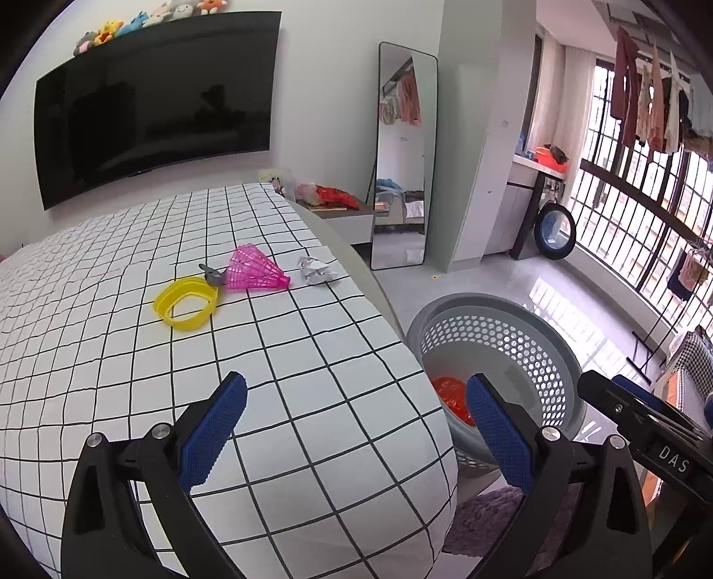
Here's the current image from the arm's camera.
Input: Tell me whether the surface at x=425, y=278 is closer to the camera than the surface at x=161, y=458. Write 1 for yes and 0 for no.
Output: 0
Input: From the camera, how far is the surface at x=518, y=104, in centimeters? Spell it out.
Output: one hundred fifteen centimetres
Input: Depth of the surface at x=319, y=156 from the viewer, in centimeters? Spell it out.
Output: one hundred thirty-nine centimetres
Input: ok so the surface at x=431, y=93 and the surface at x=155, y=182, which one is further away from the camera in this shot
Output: the surface at x=431, y=93
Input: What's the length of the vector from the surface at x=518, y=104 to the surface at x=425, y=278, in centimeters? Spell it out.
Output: one hundred thirty-five centimetres
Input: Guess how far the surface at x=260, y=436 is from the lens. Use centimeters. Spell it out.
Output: seventeen centimetres
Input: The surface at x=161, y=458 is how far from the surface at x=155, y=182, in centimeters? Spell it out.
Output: one hundred fifty-four centimetres
